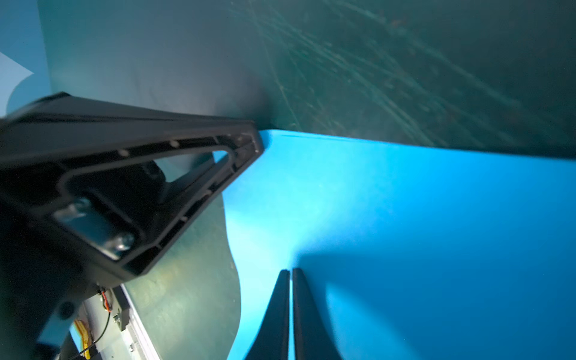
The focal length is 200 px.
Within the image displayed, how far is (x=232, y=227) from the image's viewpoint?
0.403 feet

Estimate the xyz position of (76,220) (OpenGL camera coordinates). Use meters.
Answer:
(-0.072, -0.016, -0.068)

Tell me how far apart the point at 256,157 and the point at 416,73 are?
2.59 inches

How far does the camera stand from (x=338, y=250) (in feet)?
0.274

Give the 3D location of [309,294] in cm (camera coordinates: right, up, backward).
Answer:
(0.9, -4.6, -8.1)

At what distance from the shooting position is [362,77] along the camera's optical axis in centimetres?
7.2

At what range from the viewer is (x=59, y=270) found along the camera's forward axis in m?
0.068

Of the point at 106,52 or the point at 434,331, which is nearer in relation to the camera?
the point at 434,331

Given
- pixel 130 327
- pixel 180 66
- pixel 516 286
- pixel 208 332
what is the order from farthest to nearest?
pixel 130 327 > pixel 208 332 > pixel 180 66 > pixel 516 286

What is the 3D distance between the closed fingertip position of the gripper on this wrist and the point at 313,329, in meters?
0.031

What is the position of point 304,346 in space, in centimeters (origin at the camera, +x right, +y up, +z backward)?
(0.5, -4.9, -6.1)

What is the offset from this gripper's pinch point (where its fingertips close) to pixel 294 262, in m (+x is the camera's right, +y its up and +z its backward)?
(0.003, 0.010, -0.003)

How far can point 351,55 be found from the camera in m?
0.073

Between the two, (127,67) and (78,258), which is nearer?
(78,258)

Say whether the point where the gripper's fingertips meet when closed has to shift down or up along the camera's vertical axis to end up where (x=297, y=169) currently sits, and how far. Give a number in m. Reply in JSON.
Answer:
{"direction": "up", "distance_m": 0.051}

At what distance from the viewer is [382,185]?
70 mm

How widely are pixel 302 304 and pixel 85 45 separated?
343 mm

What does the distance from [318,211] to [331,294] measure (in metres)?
0.035

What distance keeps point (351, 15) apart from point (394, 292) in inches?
3.68

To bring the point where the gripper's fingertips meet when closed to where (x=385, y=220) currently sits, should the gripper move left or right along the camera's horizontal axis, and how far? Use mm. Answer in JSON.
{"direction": "right", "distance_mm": 34}

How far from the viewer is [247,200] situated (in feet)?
0.364

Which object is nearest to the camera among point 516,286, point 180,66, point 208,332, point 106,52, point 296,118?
point 516,286

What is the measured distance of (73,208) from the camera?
66mm

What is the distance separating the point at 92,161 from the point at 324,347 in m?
0.090

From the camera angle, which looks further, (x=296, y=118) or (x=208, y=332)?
(x=208, y=332)

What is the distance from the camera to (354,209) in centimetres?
7.7
